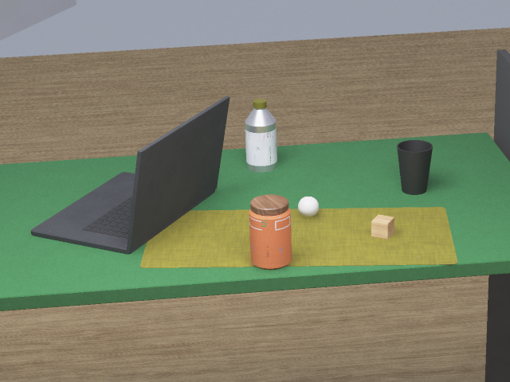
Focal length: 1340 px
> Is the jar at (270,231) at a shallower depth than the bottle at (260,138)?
Yes
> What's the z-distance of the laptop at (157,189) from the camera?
2.6 m
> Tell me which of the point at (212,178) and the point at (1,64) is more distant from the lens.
The point at (1,64)
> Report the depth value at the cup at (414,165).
2.8 m
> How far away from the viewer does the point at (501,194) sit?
2.8 m
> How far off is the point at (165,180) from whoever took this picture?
2.6 m
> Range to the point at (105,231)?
2.7 m
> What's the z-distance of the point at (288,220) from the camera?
2.5 m
